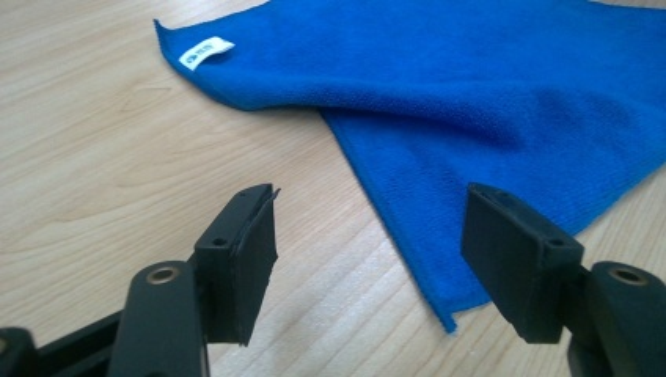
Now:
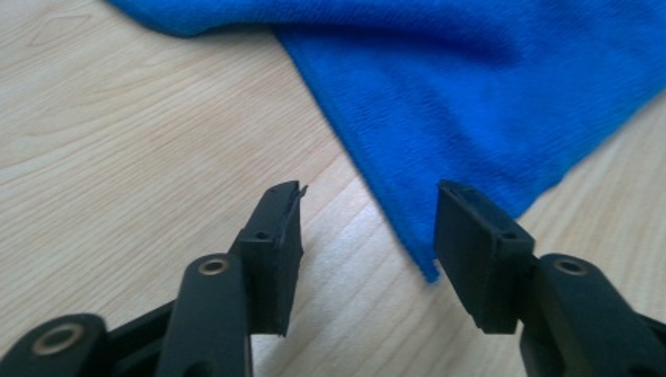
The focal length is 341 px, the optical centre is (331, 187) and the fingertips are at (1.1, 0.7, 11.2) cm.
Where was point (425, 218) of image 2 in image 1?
[445, 277]
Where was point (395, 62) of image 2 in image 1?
[420, 143]
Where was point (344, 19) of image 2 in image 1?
[381, 108]
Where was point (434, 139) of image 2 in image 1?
[452, 210]
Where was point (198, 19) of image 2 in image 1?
[261, 100]
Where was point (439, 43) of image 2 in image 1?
[456, 130]
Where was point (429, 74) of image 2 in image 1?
[448, 155]
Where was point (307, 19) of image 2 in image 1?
[351, 106]
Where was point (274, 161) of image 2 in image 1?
[318, 220]
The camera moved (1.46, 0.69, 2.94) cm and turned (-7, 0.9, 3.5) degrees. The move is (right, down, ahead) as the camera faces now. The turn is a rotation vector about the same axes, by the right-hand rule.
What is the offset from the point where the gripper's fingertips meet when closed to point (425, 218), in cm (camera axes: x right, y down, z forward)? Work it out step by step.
Same point in image 1: (445, 277)
Lens distortion: small
Without the rotation = (445, 277) rotated by (7, -0.9, -3.5) degrees = (440, 227)
Parallax in x = 440 - 425 = 15 px
Pixels from centre = 440 - 331 = 109 px
Depth = (focal length * move right - pixels from centre * move ahead) / parallax = (341 * 1.46 - 109 * 2.94) / 15 = (497.86 - 320.46) / 15 = 177.4 / 15 = 11.8 cm
Right of the camera = (x - centre x) * depth / focal length = (425 - 331) * 11.8 / 341 = 3.3 cm
Down from the camera = (y - centre y) * depth / focal length = (218 - 187) * 11.8 / 341 = 1.1 cm
From the fingertips = (right, down, depth) - fingertips = (3.3, 1.1, 11.8) - (1.1, 0.7, 11.2) = (2.2, 0.4, 0.6) cm
If I closed now, would that point be between the fingertips? maybe
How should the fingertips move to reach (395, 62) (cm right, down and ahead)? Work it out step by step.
Same point in image 1: (420, 143)
Lens distortion: small
Without the rotation = (420, 143) rotated by (7, -0.9, -3.5) degrees = (412, 95)
Parallax in y = 95 - 62 = 33 px
Pixels from centre = 95 - 187 = -92 px
Depth = (focal length * move down - pixels from centre * move ahead) / parallax = (341 * 0.69 - (-92) * 2.94) / 33 = (235.29 - (-270.48)) / 33 = 505.77 / 33 = 15.3 cm
Right of the camera = (x - centre x) * depth / focal length = (395 - 331) * 15.3 / 341 = 2.9 cm
Down from the camera = (y - centre y) * depth / focal length = (62 - 187) * 15.3 / 341 = -5.6 cm
From the fingertips = (right, down, depth) - fingertips = (2.9, -5.6, 15.3) - (1.1, 0.7, 11.2) = (1.8, -6.3, 4.1) cm
If I closed now, would that point be between the fingertips? no
